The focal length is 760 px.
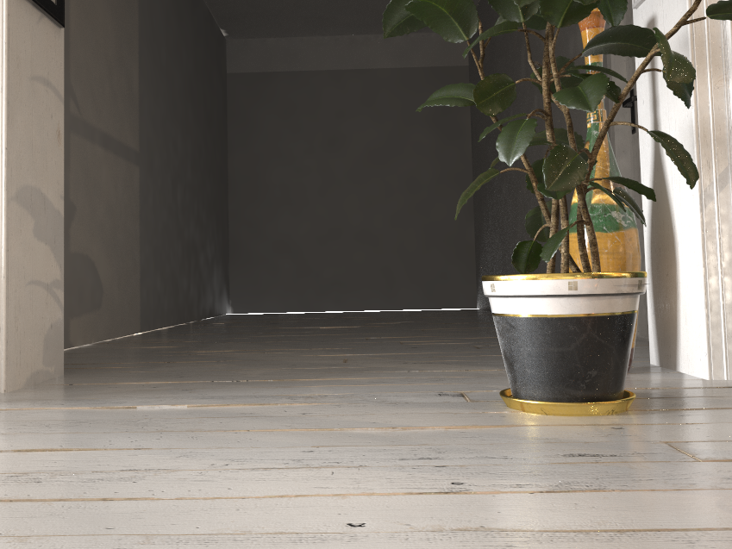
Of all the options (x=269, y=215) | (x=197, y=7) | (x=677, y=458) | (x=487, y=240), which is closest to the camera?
(x=677, y=458)

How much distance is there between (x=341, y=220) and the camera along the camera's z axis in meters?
8.18

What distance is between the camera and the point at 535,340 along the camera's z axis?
1626 millimetres

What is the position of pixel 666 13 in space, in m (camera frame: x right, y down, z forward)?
(0.90, -0.79, 2.29)

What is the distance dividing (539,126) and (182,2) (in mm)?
3168

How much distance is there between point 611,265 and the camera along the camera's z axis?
2239 mm

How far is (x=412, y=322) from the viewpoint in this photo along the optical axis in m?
5.50

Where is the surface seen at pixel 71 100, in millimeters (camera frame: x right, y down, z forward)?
(-1485, -876, 3756)

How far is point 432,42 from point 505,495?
7726 mm

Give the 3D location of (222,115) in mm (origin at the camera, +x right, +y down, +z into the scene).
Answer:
(-1508, -1661, 7875)

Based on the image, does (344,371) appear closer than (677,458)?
No

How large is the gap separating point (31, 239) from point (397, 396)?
124cm

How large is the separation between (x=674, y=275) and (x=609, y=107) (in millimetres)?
1669

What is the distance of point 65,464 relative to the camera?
125cm

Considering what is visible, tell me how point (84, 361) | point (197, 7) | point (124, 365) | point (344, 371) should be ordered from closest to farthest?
point (344, 371), point (124, 365), point (84, 361), point (197, 7)

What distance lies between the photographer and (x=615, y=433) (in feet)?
4.71

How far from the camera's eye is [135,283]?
4.81 m

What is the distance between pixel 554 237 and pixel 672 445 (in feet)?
1.66

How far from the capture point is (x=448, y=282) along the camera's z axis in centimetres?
816

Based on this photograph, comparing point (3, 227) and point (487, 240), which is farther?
point (487, 240)

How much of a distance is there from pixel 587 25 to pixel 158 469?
185 centimetres

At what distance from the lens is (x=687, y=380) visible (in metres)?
2.13

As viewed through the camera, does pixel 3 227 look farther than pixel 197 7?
No
